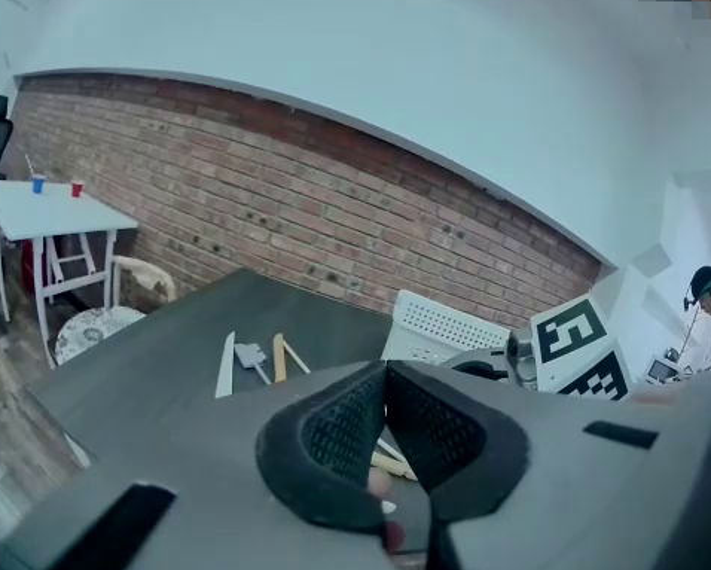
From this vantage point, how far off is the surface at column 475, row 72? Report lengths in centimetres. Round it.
Roughly 56 cm
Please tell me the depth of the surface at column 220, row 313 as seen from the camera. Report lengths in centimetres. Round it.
Roughly 56 cm
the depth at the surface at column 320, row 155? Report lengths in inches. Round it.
Roughly 31 in
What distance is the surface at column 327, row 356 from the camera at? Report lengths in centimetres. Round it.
Roughly 57 cm
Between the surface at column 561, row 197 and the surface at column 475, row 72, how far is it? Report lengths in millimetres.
Roughly 665 mm
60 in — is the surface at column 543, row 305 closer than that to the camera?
Yes
